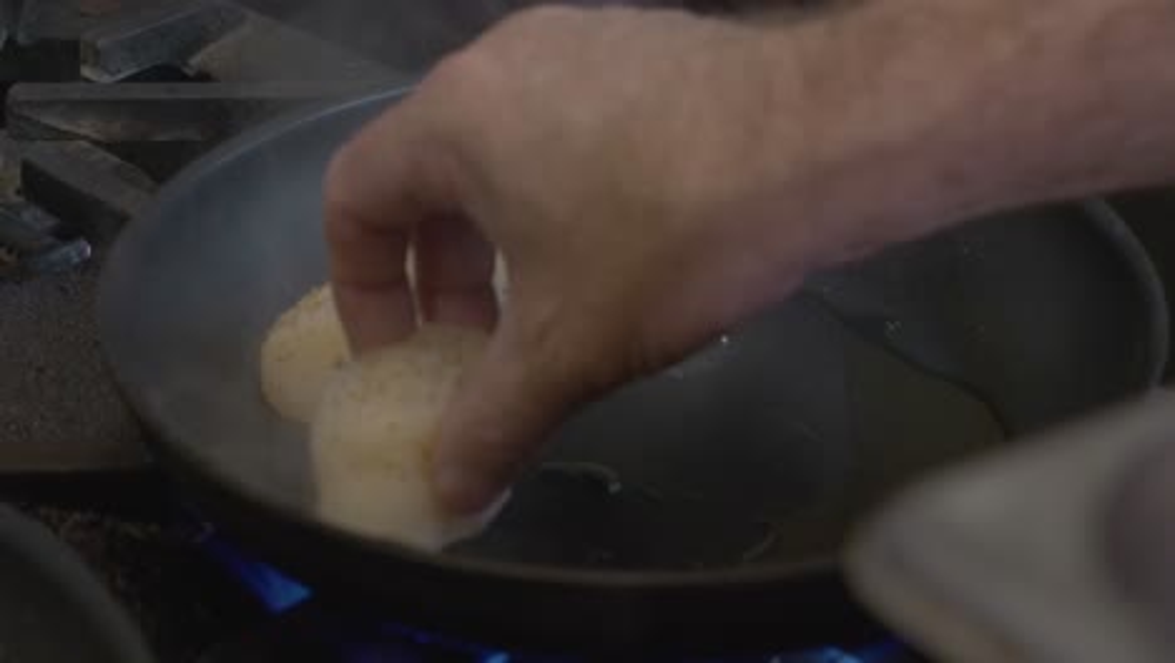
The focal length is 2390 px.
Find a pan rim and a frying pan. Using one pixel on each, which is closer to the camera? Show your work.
Pan rim: at (460, 566), depth ~ 59.4 cm
Frying pan: at (649, 455), depth ~ 74.7 cm
Depths: 59.4 < 74.7
Closer to the camera: pan rim
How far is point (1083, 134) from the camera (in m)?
0.643
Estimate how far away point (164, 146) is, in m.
0.894
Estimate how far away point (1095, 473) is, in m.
0.421
